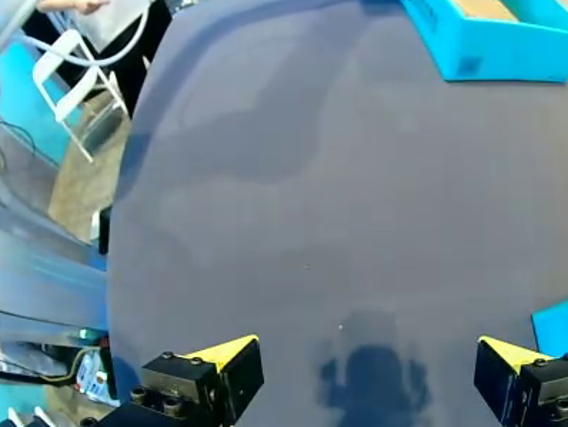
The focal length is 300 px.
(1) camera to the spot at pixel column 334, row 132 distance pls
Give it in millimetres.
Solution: 446 mm.
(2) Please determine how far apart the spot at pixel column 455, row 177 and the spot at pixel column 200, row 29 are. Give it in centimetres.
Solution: 74.6 cm.
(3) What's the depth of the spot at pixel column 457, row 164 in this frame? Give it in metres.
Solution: 0.374 m.
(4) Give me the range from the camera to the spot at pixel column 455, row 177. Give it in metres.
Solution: 0.368 m.
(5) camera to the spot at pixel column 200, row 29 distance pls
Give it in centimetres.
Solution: 69.9 cm.
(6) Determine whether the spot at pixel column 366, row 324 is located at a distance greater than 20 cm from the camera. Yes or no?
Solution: Yes.
